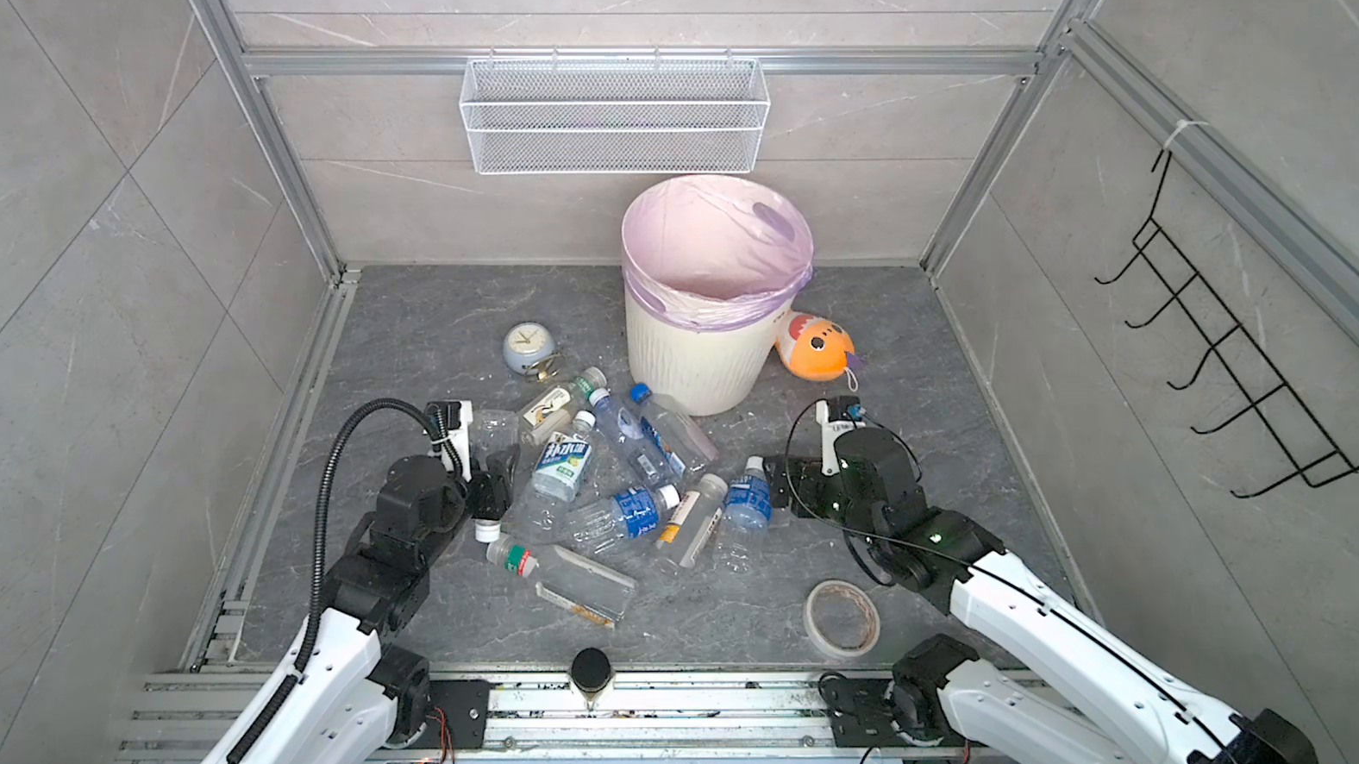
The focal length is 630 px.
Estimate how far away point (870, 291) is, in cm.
119.7
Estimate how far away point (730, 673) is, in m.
0.789
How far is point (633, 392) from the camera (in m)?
1.005
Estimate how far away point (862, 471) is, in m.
0.627
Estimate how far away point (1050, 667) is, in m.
0.494
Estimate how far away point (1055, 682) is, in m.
0.497
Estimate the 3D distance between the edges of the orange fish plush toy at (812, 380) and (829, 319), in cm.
10.3
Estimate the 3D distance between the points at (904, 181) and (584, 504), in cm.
78.5
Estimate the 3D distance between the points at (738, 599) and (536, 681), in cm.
28.1
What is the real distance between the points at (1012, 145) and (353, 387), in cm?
116.3
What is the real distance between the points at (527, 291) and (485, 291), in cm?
8.0
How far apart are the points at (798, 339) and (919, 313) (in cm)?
30.9
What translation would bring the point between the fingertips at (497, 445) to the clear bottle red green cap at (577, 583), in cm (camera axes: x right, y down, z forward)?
10.1, 19.5, 3.9
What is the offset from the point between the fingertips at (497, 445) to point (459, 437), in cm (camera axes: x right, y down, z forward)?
-2.8, -2.8, -9.7
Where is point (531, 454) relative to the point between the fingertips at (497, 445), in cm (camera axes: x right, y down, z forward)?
2.5, 4.5, 15.6
